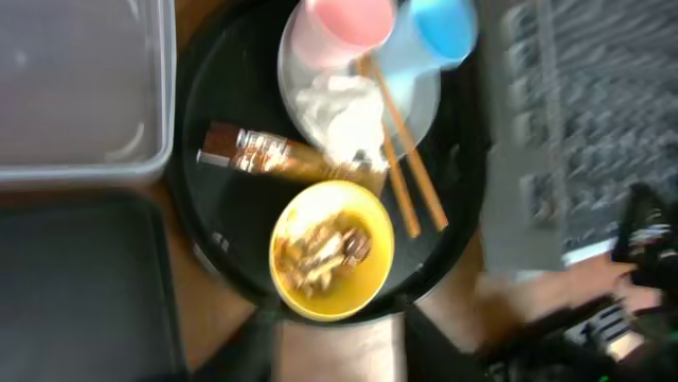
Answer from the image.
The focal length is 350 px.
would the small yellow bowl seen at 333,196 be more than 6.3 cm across yes
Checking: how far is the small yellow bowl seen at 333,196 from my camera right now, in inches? 12.8 in
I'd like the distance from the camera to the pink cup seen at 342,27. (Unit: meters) 0.288 m
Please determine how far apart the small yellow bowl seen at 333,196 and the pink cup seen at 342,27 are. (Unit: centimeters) 14.8 cm
